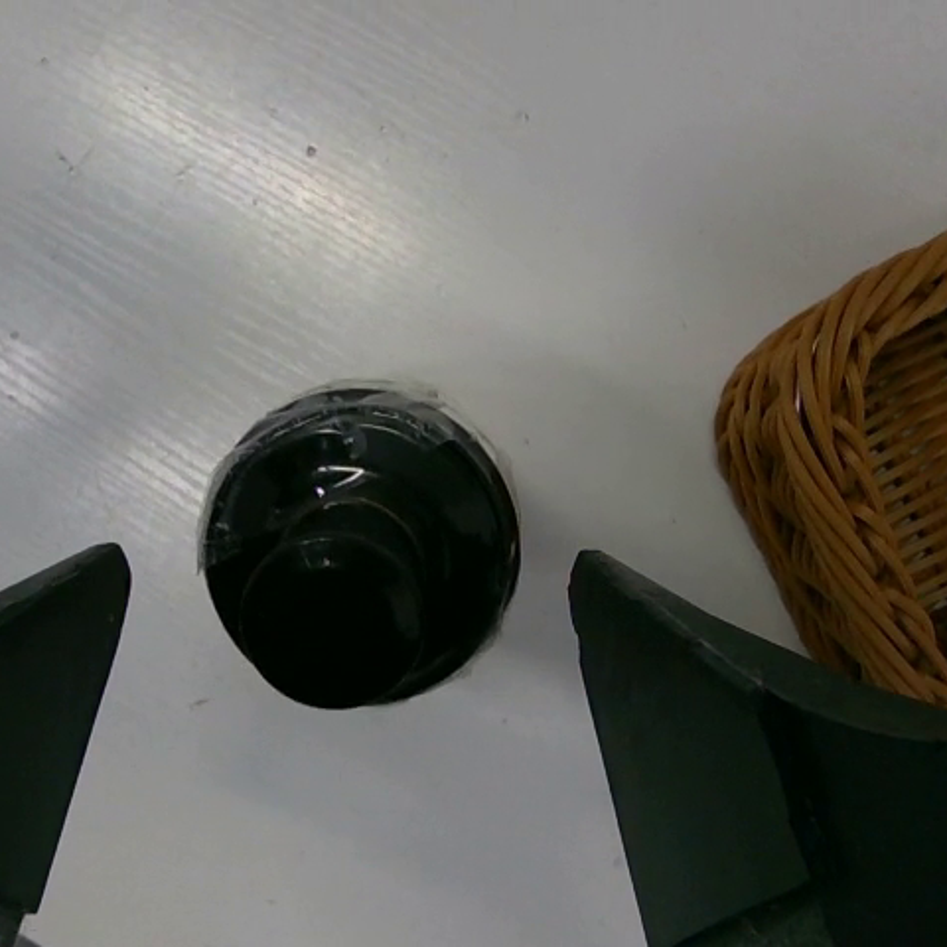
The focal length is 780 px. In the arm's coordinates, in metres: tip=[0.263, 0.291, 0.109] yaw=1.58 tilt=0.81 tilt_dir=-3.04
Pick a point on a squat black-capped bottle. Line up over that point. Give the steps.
Squat black-capped bottle: pixel (360, 541)
Where the gripper would land: (345, 565)
Gap right in the image ≈ 0.006 m
Gap up in the image ≈ 0.009 m
Image right, in the arm's axes = (cos(yaw), sin(yaw)) = (cos(1.58), sin(1.58)) = (-0.009, 1.000)
Image up, in the arm's axes = (-sin(yaw), cos(yaw)) = (-1.000, -0.009)
Move = gap right × image right + gap up × image up = 0.006 × (-0.009, 1.000) + 0.009 × (-1.000, -0.009) = (-0.009, 0.006) m
New position = tip + move = (0.263, 0.291) + (-0.009, 0.006) = (0.254, 0.297) m
Length of the move = √((-0.009)² + 0.006²) = 0.011 m
Lined up already (within 0.02 m)? 0.011 < 0.02, so yes
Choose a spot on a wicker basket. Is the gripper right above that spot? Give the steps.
Wicker basket: pixel (855, 415)
Where the gripper would land: (345, 565)
Gap right in the image ≈ 0.109 m
Gap up in the image ≈ 0.028 m
Image right, in the arm's axes = (cos(yaw), sin(yaw)) = (cos(1.58), sin(1.58)) = (-0.009, 1.000)
Image up, in the arm's axes = (-sin(yaw), cos(yaw)) = (-1.000, -0.009)
Move = gap right × image right + gap up × image up = 0.109 × (-0.009, 1.000) + 0.028 × (-1.000, -0.009) = (-0.029, 0.109) m
New position = tip + move = (0.263, 0.291) + (-0.029, 0.109) = (0.234, 0.400) m
Length of the move = √((-0.029)² + 0.109²) = 0.113 m
Lined up (within 0.02 m)? 0.113 ≥ 0.02, so no
